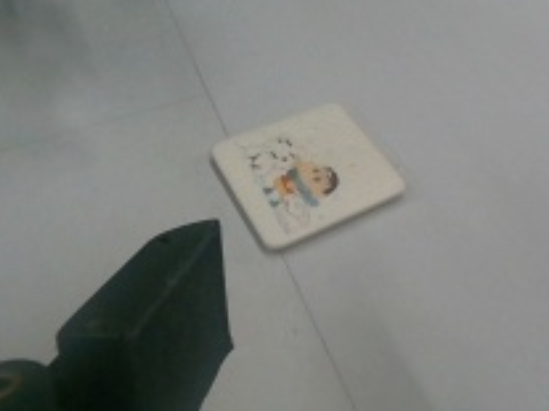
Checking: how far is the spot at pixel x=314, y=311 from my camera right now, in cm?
roughly 18.6 cm
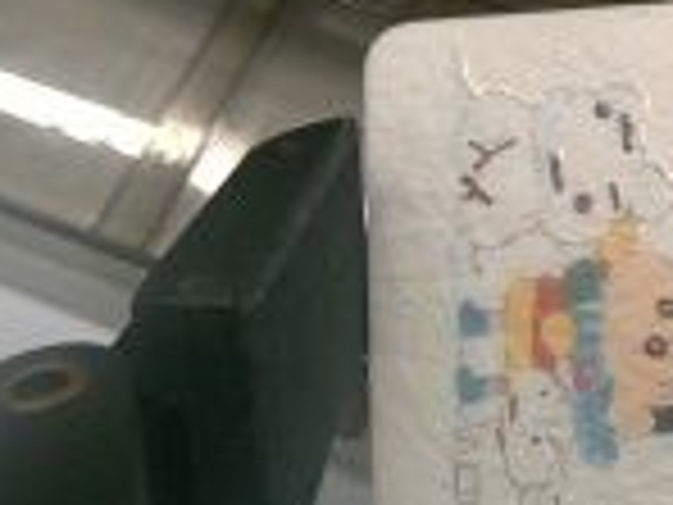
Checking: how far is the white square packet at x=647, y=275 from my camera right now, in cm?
roughly 8.2 cm
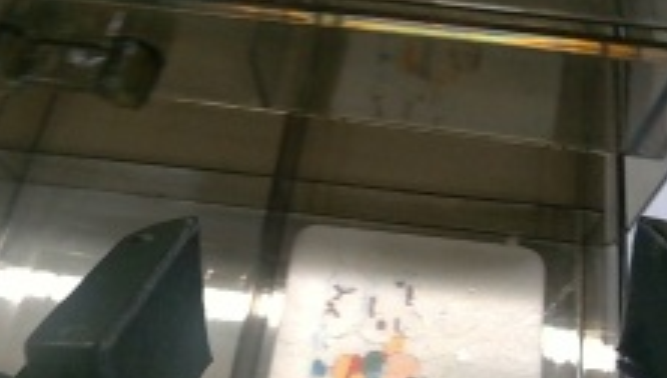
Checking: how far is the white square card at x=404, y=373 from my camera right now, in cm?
roughly 14.7 cm
